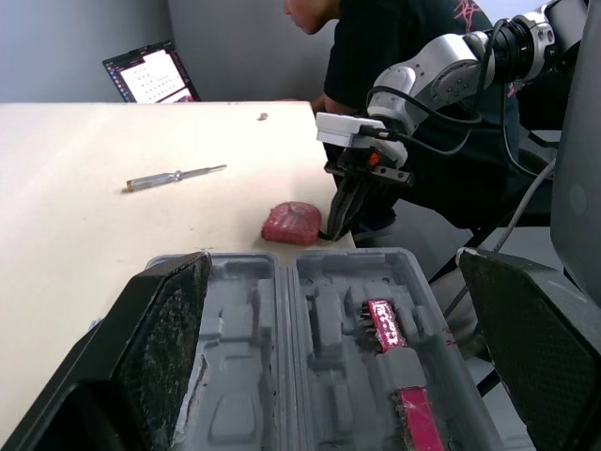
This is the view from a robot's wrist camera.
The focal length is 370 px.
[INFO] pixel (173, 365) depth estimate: 7 cm.
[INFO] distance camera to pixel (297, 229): 38 cm.
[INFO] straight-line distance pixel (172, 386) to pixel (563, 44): 43 cm.
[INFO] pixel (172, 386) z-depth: 7 cm.
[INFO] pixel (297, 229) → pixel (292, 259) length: 5 cm.
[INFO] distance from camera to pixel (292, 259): 34 cm.
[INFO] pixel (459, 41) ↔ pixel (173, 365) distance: 39 cm.
